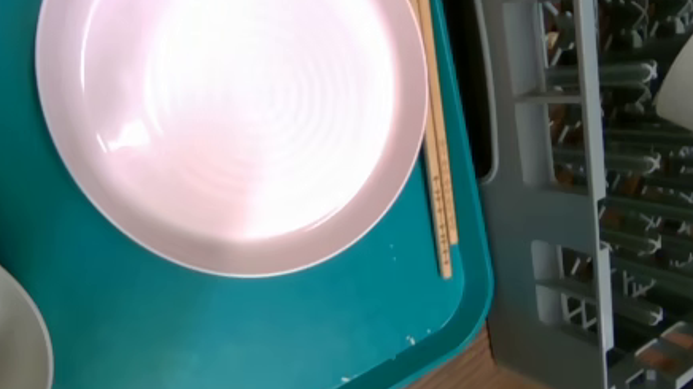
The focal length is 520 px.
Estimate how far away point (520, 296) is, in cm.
34.8
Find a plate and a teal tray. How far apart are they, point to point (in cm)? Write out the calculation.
Plate: pixel (231, 70), depth ≈ 25.6 cm
Teal tray: pixel (181, 342), depth ≈ 27.6 cm
Offset in the image plane ≈ 14.3 cm
Depth offset = 27.6 − 25.6 = 2.0 cm
Total distance = √(offset in the image plane² + depth offset²) = √(14.3² + 2.0²) = 14.4 cm
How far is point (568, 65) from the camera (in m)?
0.270
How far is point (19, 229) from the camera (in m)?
0.228
